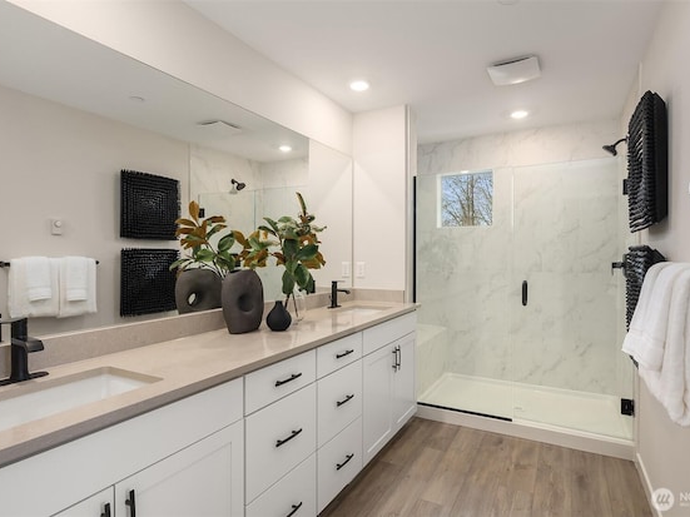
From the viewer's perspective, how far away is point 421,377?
10.4 ft

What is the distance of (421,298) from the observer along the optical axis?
327cm

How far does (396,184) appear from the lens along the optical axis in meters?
2.94

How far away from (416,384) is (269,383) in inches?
69.7

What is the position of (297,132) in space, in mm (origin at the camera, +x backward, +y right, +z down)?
(-2537, -311, -843)

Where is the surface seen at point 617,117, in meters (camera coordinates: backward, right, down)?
(-3.15, 2.36, -1.22)

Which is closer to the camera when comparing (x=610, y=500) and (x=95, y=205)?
(x=95, y=205)

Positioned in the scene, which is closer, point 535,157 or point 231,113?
point 231,113

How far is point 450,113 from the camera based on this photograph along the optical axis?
3112 mm

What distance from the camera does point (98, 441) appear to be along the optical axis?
0.94m

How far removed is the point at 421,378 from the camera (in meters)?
3.16

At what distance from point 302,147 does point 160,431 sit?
1987mm

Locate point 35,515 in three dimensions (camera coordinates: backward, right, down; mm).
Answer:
(-832, -653, 544)

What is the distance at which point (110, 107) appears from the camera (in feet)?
5.08

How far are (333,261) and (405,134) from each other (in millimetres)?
1130

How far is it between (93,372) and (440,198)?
2.72m

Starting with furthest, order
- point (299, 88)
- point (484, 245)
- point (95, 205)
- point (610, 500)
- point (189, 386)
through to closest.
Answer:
point (484, 245) > point (299, 88) > point (610, 500) > point (95, 205) > point (189, 386)

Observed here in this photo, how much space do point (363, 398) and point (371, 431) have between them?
23 cm

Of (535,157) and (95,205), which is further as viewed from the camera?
(535,157)

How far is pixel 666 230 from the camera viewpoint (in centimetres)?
159

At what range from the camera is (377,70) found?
2.41m

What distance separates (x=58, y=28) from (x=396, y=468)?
2607 millimetres

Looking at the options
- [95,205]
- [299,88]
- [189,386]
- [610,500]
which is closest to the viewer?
[189,386]
